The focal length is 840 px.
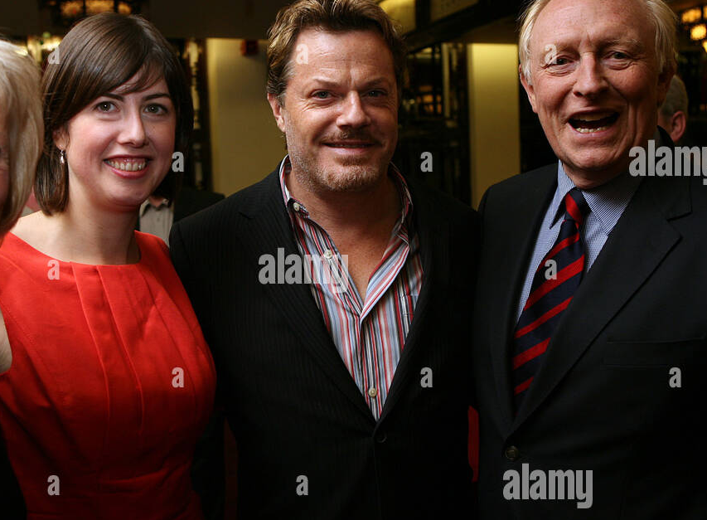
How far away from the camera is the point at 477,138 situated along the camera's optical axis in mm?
8924

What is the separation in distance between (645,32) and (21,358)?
4.41 feet

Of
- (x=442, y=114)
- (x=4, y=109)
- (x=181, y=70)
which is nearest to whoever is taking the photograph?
(x=4, y=109)

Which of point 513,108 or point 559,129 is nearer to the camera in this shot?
point 559,129

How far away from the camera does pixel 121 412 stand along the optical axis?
1587 mm

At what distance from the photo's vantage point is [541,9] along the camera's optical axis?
1791 mm

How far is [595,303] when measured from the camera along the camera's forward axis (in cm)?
155

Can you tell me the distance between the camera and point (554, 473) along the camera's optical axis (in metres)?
1.53

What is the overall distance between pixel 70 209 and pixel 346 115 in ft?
2.04

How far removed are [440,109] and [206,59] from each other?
280 cm

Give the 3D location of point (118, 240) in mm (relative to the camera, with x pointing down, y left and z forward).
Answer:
(-42, 499, 1763)

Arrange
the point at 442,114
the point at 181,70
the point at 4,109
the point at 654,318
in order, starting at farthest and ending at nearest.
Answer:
the point at 442,114 > the point at 181,70 > the point at 654,318 > the point at 4,109

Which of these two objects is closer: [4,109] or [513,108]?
[4,109]

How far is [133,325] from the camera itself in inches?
66.5

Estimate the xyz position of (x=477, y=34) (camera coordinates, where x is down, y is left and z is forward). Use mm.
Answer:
(-1769, -972, 6819)

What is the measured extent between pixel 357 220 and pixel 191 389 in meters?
0.55

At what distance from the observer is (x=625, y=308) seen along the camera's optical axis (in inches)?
60.2

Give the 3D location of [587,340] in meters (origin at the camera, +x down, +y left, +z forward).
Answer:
(0.14, -0.42, 1.53)

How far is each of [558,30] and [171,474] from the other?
1167 mm

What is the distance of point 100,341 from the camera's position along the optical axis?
164 centimetres

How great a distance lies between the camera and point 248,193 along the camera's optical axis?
77.8 inches

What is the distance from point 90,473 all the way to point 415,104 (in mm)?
7561

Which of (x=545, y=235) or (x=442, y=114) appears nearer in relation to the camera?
(x=545, y=235)
